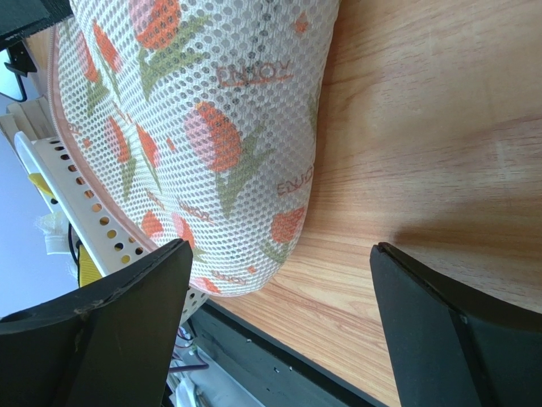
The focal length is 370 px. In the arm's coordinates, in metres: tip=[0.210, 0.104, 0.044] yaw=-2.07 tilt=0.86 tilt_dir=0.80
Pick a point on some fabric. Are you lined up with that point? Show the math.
Fabric: at (187, 75)
Where the gripper would land if it went straight down: (337, 207)
Gap right in the picture ~ -0.026 m
Gap up in the picture ~ 0.066 m
Picture right, in the arm's axes = (cos(yaw), sin(yaw)) = (cos(-2.07), sin(-2.07)) = (-0.479, -0.878)
Picture up, in the arm's axes = (-sin(yaw), cos(yaw)) = (0.878, -0.479)
Move = gap right * picture right + gap up * picture up = -0.026 * (-0.479, -0.878) + 0.066 * (0.878, -0.479) = (0.070, -0.009) m
Goal = tip + move = (0.210, 0.104) + (0.070, -0.009) = (0.280, 0.095) m
Distance to move = sqrt(0.070**2 + (-0.009)**2) = 0.071 m
Lined up (within 0.02 m)? 0.071 >= 0.02, so no
